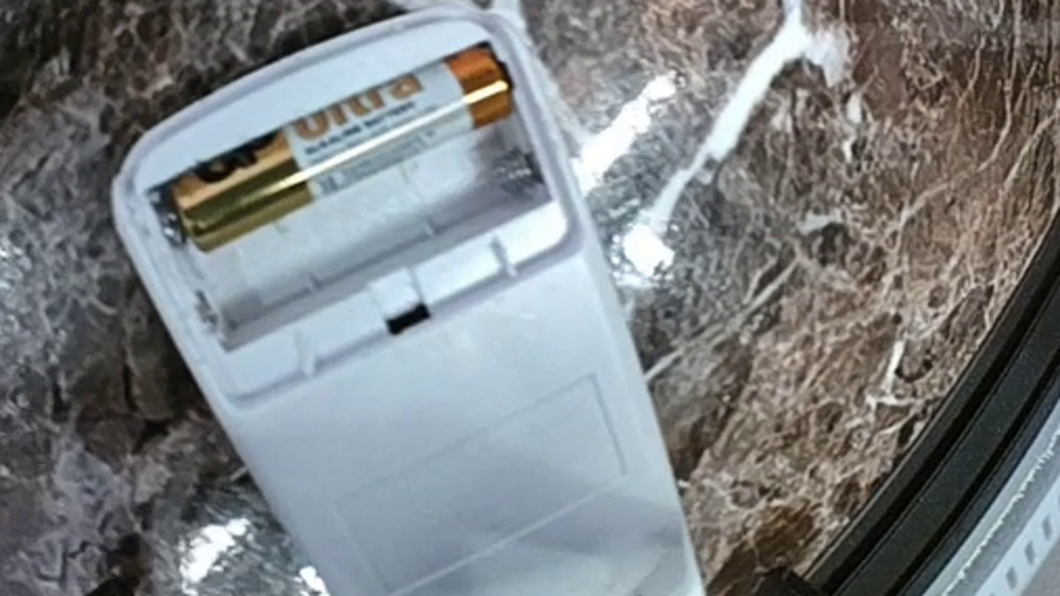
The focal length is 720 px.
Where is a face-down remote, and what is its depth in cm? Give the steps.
Pixel: (450, 452)
Opposite edges: (264, 495), (623, 316)
Size in the image = √((623 − 264)² + (495 − 316)²) = 401 px
Actual size ≈ 5.2 cm
Distance from the camera = focal length × actual size / size in the image = 720 × 5.2 / 401 = 9.3 cm
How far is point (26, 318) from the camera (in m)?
0.09
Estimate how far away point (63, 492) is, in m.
0.10
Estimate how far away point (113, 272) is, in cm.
9.2
